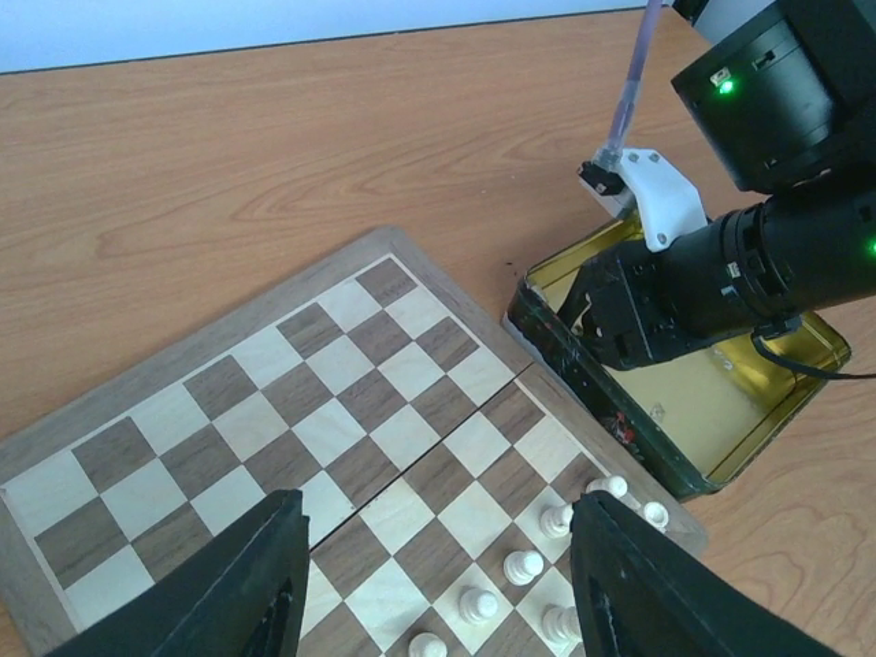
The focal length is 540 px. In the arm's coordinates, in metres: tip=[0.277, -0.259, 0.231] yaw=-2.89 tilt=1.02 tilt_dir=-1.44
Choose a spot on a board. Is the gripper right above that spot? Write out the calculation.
Board: at (338, 389)
Going straight down, the gripper lands at: (363, 617)
Offset right in the image ≈ -0.023 m
Offset up in the image ≈ 0.118 m
Image right, in the arm's axes = (cos(yaw), sin(yaw)) = (cos(-2.89), sin(-2.89)) = (-0.969, -0.249)
Image up, in the arm's axes = (-sin(yaw), cos(yaw)) = (0.249, -0.969)
Move = offset right · image right + offset up · image up = -0.023 · (-0.969, -0.249) + 0.118 · (0.249, -0.969) = (0.052, -0.109) m
New position = tip + move = (0.277, -0.259) + (0.052, -0.109) = (0.329, -0.368) m
Distance to move = √(0.052² + (-0.109)²) = 0.121 m
Lined up (within 0.02 m)? 0.121 ≥ 0.02, so no
